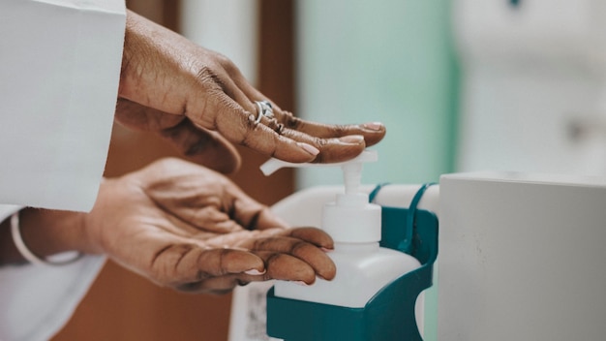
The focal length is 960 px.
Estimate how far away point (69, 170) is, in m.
0.599
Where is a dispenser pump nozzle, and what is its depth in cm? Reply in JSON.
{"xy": [346, 203], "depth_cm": 57.7}
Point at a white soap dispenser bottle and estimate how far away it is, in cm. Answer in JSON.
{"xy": [348, 245], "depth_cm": 57.3}
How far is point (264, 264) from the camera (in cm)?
58.9
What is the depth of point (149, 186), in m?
0.783
